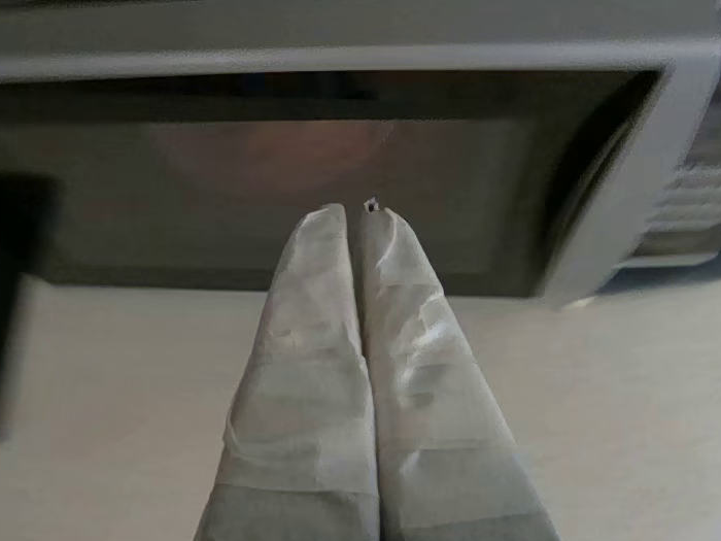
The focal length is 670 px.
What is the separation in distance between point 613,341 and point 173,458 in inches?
12.88

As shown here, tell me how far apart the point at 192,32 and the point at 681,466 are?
408 millimetres

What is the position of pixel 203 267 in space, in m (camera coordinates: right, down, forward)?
(-0.114, -0.002, 0.469)

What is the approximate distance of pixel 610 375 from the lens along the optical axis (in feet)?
1.595

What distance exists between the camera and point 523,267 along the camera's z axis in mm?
455

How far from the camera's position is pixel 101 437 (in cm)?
48.1

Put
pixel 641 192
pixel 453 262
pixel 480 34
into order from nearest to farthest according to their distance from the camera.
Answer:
pixel 480 34, pixel 641 192, pixel 453 262

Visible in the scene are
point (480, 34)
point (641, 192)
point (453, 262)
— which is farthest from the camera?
point (453, 262)

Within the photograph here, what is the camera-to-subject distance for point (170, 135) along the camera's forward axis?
312 millimetres

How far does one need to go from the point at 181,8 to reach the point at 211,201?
0.397ft

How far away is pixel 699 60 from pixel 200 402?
1.251ft

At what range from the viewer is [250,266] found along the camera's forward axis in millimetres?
456

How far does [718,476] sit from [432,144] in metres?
0.311

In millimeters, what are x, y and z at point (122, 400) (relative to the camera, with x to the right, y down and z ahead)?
(-183, 100, 492)

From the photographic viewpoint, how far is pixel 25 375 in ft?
1.653

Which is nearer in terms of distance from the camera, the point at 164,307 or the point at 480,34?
the point at 480,34

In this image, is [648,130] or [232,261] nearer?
[648,130]

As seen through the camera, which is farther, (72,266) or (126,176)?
(72,266)

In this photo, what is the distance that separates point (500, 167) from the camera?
332mm

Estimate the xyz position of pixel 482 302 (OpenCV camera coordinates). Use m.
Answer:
(0.089, 0.024, 0.511)

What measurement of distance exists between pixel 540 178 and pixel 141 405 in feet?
1.080

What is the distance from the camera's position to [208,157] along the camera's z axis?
12.90 inches

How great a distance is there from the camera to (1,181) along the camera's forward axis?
0.355 metres
